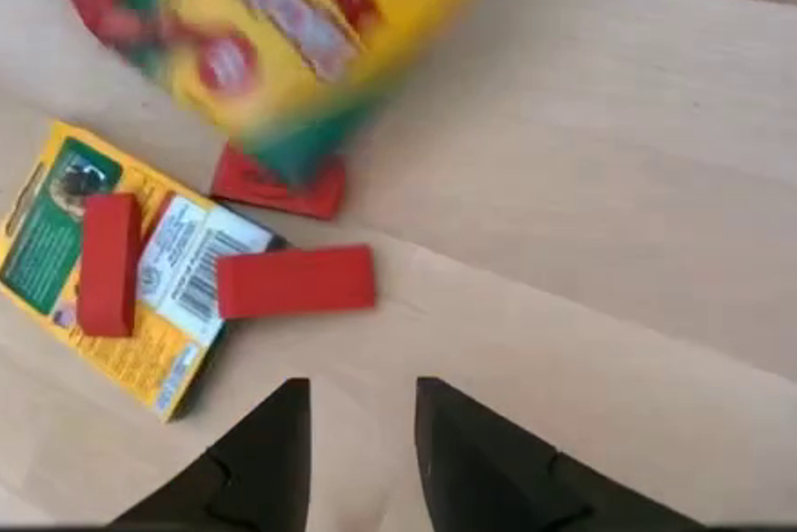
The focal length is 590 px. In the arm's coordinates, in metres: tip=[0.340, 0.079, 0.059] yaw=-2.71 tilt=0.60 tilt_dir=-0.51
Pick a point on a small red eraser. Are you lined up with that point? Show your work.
Small red eraser: pixel (282, 282)
Where the gripper would land if it went straight down: (441, 393)
Error right in the picture: about -0.046 m
Error up in the picture: about 0.033 m
Picture right, in the arm's axes = (cos(yaw), sin(yaw)) = (cos(-2.71), sin(-2.71)) = (-0.908, -0.418)
Picture up, in the arm's axes = (-sin(yaw), cos(yaw)) = (0.418, -0.908)
Move = error right * picture right + error up * picture up = -0.046 * (-0.908, -0.418) + 0.033 * (0.418, -0.908) = (0.056, -0.011) m
Goal = tip + move = (0.340, 0.079) + (0.056, -0.011) = (0.396, 0.068) m
Distance to move = sqrt(0.056^2 + (-0.011)^2) = 0.057 m
Lined up (within 0.02 m)? 0.057 >= 0.02, so no
